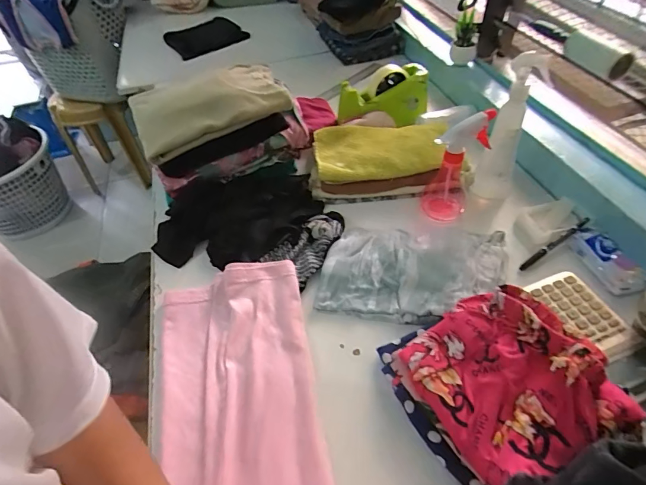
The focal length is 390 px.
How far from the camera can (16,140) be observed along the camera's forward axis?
4.795ft

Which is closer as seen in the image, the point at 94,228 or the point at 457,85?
the point at 457,85

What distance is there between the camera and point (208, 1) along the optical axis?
1.363 metres

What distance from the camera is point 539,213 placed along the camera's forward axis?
63.9cm

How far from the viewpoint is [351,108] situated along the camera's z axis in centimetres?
83.0

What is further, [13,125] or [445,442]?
[13,125]

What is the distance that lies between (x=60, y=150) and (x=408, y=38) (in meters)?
1.706

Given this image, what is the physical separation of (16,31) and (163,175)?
3.773 feet

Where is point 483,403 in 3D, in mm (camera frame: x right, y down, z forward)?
(167, 168, 406)

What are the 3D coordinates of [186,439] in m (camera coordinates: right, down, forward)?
(-0.160, 0.231, 0.457)

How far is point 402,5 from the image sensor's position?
1.002 m

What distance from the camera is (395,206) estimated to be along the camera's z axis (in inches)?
27.42

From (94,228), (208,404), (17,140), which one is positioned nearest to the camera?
(208,404)

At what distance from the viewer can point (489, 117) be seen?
55.2cm

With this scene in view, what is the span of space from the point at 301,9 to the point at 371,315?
3.825 ft

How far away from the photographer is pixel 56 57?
1343 mm

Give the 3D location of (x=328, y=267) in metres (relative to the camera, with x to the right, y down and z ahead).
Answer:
(0.008, 0.038, 0.582)

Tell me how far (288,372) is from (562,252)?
0.448m

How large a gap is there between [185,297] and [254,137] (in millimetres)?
300

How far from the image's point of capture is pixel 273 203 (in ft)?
2.240

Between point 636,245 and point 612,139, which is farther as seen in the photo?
point 612,139

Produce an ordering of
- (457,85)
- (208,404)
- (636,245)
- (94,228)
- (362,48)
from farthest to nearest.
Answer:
(94,228), (362,48), (457,85), (636,245), (208,404)

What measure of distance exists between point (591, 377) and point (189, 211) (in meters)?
0.600
